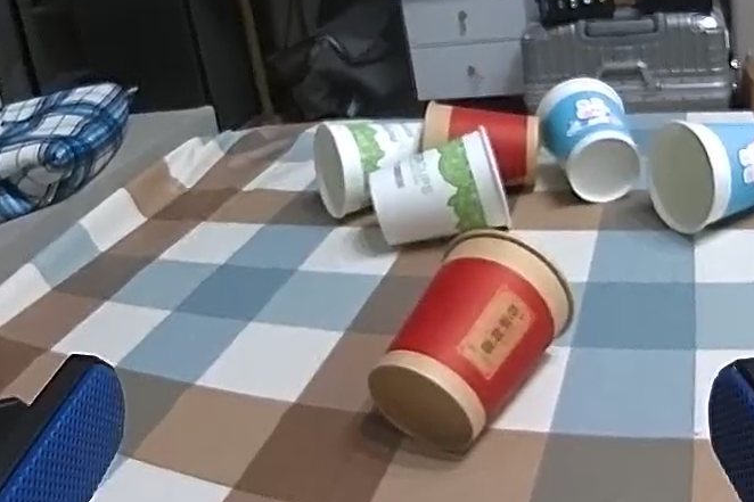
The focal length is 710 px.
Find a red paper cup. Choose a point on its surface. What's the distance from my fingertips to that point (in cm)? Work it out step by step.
Where the fingertips would meet: pixel (425, 350), depth ≈ 12.9 cm
Red paper cup: pixel (491, 310), depth ≈ 29.3 cm
Forward = object depth - fingertip depth = 29.3 - 12.9 = 16.4 cm
Right of the fingertips ≈ 2.9 cm
Down from the fingertips ≈ 2.8 cm
Total distance = √(forward² + right² + down²) = √(16.4² + 2.9² + 2.8²) = 16.9 cm
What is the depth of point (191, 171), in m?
0.67
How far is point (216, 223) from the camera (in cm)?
56.3
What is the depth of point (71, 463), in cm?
8.7
